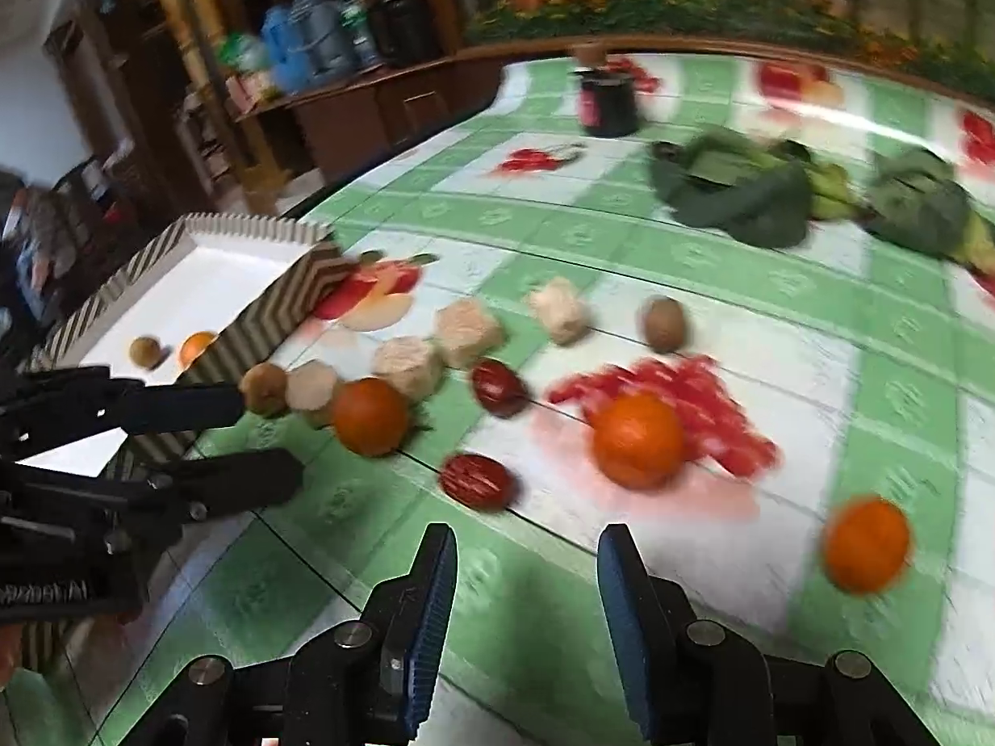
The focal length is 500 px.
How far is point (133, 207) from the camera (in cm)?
241.1
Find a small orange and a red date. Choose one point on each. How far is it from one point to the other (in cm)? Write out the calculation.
Small orange: pixel (369, 413), depth ≈ 18.6 cm
Red date: pixel (472, 479), depth ≈ 16.9 cm
Offset across the image ≈ 4.8 cm
Depth offset = 18.6 - 16.9 = 1.7 cm
Total distance = √(offset across the image² + depth offset²) = √(4.8² + 1.7²) = 5.1 cm
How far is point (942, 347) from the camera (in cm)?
18.0
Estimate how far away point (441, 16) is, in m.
1.056
